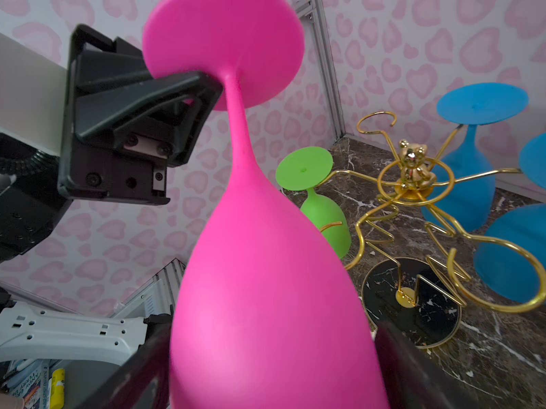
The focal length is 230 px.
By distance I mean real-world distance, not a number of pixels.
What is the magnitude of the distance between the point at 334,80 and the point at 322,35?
0.431 ft

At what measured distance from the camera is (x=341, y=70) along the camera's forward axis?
28.22 inches

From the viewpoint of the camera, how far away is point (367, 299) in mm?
436

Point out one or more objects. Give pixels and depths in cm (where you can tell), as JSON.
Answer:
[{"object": "gold wire wine glass rack", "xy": [410, 177]}, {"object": "bowl", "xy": [268, 283], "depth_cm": 6.7}]

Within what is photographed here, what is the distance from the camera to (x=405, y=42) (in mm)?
519

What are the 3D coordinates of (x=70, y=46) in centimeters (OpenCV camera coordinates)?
(-12.7, -9.3, 14.5)

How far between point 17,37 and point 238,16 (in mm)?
594

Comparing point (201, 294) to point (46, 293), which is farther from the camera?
point (46, 293)

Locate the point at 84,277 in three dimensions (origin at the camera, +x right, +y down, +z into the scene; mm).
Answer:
(-524, 190, 637)

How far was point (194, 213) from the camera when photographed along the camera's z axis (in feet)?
2.414

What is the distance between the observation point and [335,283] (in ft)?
0.241

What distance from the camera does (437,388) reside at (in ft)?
0.195

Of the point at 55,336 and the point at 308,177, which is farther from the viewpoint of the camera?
the point at 55,336

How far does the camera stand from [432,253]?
463 mm

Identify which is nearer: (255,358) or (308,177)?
(255,358)

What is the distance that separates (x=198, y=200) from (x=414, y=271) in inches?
23.58

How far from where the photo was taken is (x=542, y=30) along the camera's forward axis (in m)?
0.352

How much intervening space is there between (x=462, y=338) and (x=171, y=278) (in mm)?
708
